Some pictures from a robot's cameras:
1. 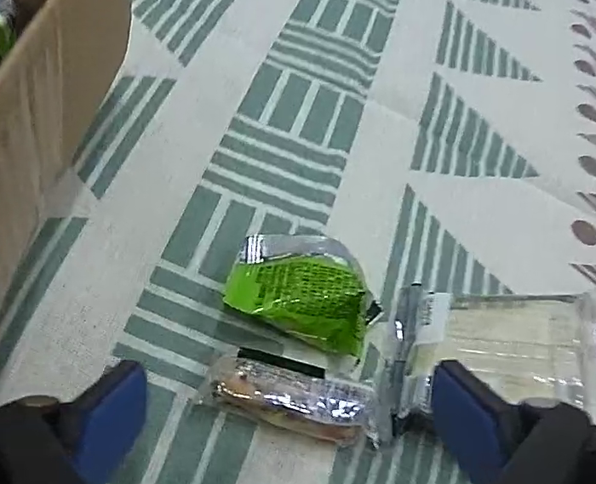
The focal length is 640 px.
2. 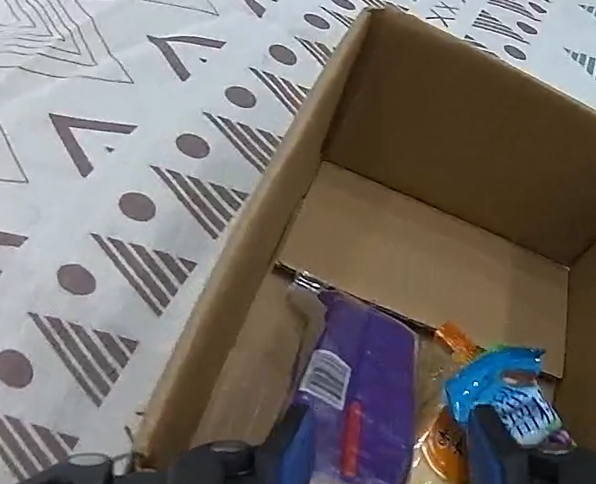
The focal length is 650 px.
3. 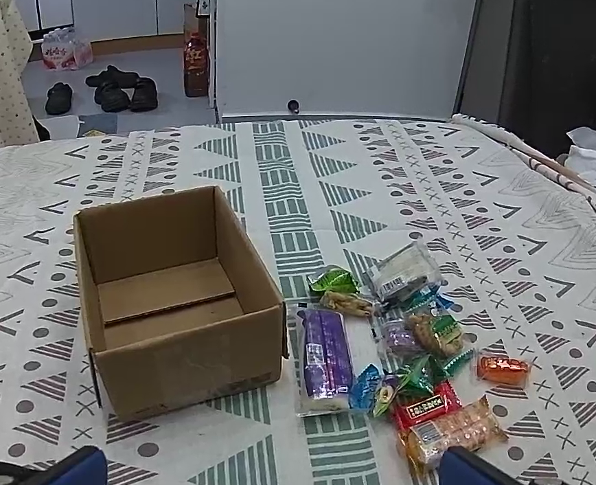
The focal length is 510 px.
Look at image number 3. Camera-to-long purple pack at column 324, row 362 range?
17.1 in
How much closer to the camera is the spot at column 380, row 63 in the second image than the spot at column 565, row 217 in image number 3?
15.9 in
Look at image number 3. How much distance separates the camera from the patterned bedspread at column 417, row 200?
28.1 in
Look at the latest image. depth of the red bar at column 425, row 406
16.5 in
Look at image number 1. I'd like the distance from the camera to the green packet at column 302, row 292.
8.0 in
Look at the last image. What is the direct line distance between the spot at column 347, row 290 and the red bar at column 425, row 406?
5.9 in
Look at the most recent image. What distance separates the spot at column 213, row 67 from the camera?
73.9 in
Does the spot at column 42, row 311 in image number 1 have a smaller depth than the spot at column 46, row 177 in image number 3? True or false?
true
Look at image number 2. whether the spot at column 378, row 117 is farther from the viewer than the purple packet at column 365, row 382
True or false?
true
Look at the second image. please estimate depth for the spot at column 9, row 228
10.4 in
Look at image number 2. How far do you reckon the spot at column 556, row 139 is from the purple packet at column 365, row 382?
5.3 in
